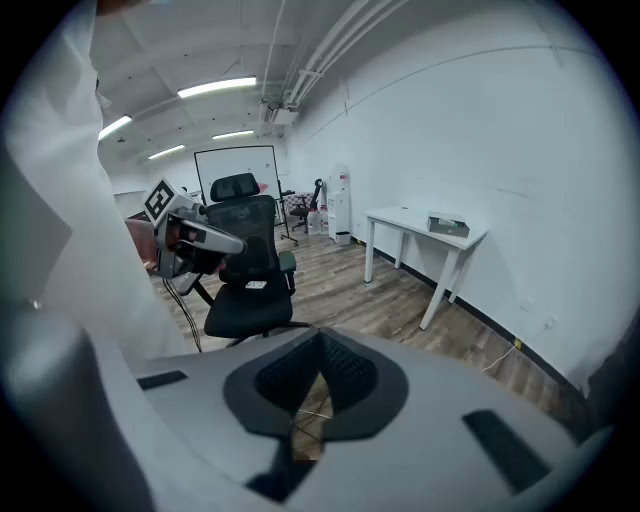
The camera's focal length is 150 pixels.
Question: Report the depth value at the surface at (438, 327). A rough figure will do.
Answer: ~3 feet

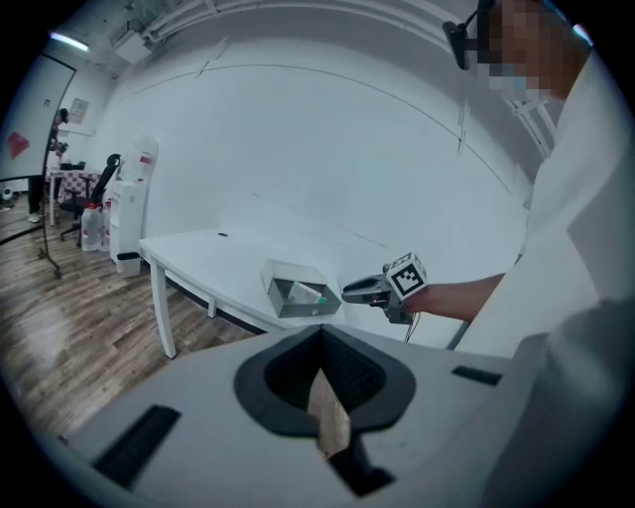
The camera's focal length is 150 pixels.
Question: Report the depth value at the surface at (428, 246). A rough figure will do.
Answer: ~3 feet

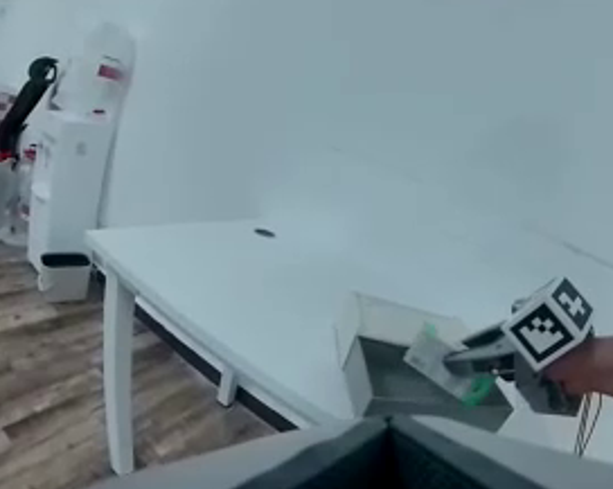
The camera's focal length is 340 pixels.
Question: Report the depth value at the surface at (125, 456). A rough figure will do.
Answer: ~3 feet

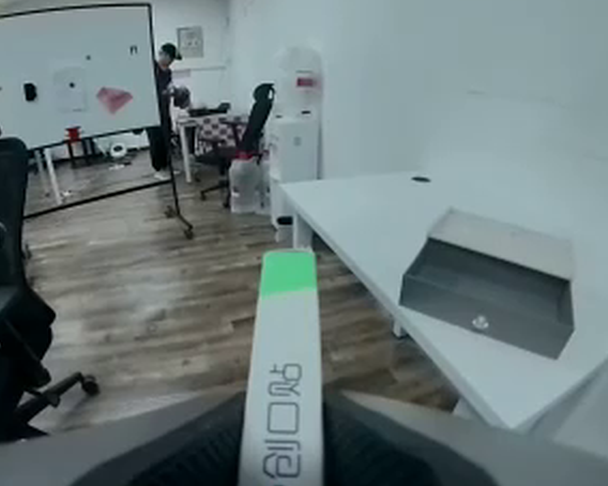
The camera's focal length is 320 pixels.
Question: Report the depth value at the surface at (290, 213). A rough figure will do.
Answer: ~7 feet

